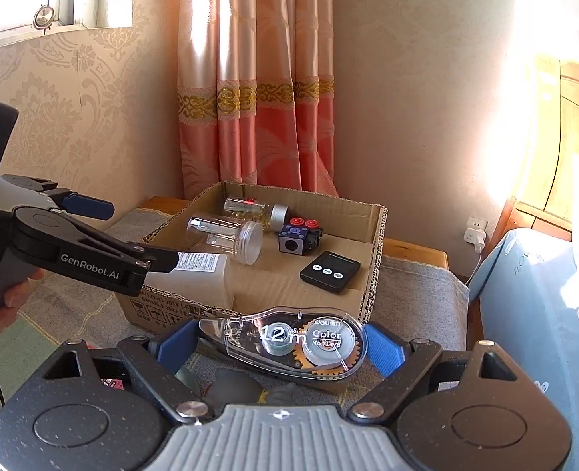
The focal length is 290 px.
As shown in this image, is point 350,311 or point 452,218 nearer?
point 350,311

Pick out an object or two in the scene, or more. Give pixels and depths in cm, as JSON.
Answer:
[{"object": "open brown corrugated cardboard box", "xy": [375, 256], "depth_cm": 30.3}]

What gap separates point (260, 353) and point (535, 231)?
1.03m

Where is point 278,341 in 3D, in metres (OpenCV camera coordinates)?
(-0.005, 0.047, 0.126)

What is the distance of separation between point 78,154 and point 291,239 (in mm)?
371

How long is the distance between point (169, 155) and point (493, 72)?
1.05 m

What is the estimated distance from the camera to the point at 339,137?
103.6 centimetres

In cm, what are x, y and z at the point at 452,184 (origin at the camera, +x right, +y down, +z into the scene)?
(61.0, -20.0, 99.2)

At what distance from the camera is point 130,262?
0.487 ft

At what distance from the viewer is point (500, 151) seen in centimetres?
85.9

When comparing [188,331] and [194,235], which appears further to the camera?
[194,235]

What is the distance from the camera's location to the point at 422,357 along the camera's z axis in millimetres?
77

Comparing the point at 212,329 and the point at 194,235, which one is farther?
the point at 194,235

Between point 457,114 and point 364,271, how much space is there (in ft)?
2.77

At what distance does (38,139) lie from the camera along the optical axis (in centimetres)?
29.9

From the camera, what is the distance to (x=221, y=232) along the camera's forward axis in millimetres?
368

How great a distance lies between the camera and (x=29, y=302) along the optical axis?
300mm

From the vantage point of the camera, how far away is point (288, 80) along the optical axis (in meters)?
0.63
